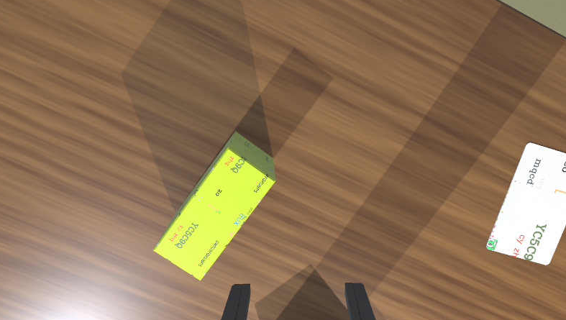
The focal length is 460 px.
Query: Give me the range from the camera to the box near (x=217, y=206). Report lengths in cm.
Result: 26.0 cm
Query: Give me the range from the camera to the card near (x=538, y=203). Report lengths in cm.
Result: 34.0 cm
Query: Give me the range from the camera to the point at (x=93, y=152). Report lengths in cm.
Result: 32.0 cm
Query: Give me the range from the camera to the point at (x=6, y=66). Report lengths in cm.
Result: 30.7 cm
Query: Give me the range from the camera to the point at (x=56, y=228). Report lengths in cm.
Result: 32.9 cm
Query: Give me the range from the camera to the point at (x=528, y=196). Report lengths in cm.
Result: 33.9 cm
